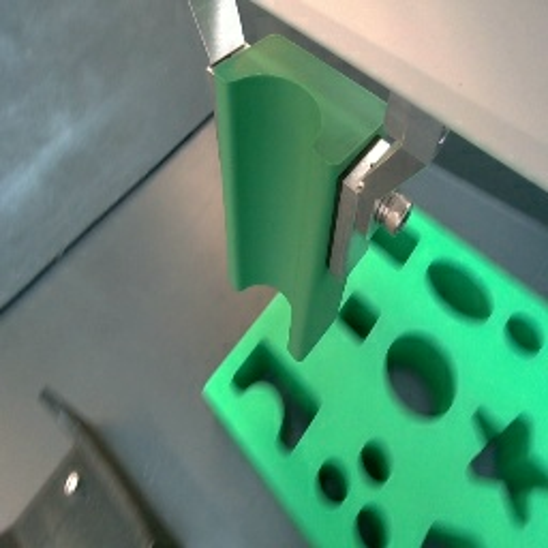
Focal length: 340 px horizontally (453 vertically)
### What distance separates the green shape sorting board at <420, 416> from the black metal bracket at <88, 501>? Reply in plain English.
approx 10.9 inches

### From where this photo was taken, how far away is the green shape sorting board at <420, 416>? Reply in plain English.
Estimated at 11.1 inches.

